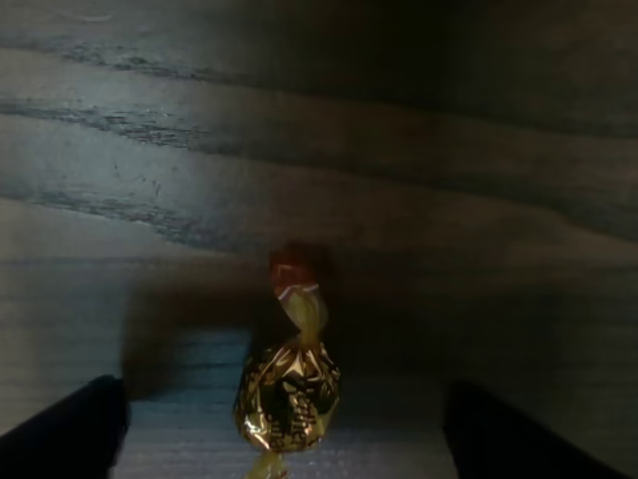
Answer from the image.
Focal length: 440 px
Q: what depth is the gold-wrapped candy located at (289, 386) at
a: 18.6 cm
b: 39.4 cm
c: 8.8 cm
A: c: 8.8 cm
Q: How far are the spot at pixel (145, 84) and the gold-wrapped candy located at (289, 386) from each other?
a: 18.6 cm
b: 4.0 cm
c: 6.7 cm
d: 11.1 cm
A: c: 6.7 cm
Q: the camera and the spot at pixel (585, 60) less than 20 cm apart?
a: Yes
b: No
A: a: Yes
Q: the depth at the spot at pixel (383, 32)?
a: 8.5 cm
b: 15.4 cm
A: a: 8.5 cm
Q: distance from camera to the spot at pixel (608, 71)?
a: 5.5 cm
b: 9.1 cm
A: b: 9.1 cm
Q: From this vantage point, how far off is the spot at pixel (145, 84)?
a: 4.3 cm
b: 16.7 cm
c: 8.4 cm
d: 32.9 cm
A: c: 8.4 cm
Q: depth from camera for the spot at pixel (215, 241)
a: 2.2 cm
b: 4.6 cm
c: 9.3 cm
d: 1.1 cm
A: c: 9.3 cm
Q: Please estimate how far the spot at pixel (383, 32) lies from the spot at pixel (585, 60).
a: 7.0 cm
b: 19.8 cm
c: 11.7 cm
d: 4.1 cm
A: d: 4.1 cm
